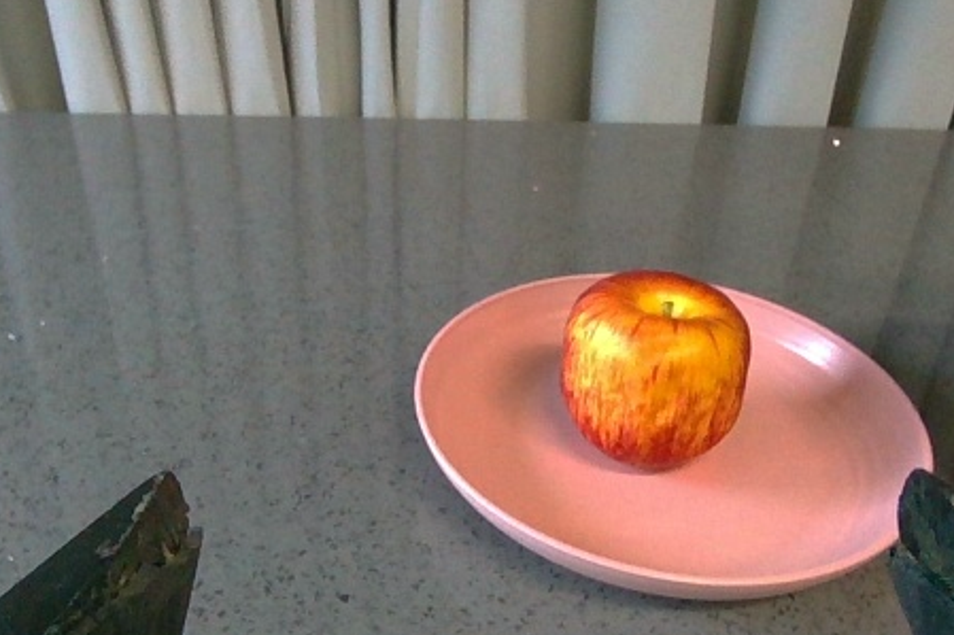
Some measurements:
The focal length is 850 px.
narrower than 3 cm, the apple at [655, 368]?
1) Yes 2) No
2
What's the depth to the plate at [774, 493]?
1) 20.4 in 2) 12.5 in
2
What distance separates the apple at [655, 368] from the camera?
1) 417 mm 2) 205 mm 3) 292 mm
3
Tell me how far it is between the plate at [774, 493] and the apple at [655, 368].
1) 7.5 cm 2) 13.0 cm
1
